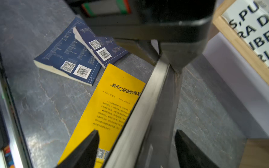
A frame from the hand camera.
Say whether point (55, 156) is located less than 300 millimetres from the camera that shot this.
Yes
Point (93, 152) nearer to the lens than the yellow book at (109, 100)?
Yes
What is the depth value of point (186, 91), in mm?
Approx. 383 millimetres
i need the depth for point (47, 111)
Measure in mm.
Approx. 221 millimetres
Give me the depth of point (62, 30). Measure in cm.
Approx. 30.4 centimetres
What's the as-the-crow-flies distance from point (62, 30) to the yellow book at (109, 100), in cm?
Approx. 25.3 centimetres
